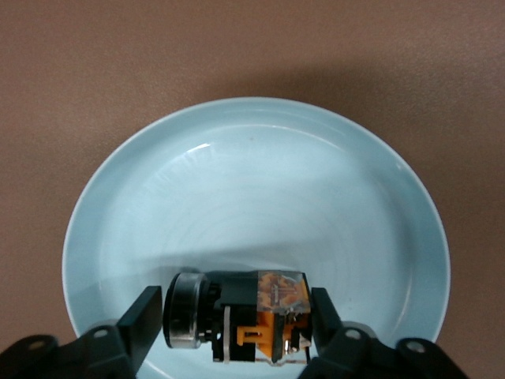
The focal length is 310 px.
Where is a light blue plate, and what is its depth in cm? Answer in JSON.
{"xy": [253, 183], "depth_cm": 14.9}
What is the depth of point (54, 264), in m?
0.17
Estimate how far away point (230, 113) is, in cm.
13.3
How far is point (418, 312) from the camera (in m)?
0.15
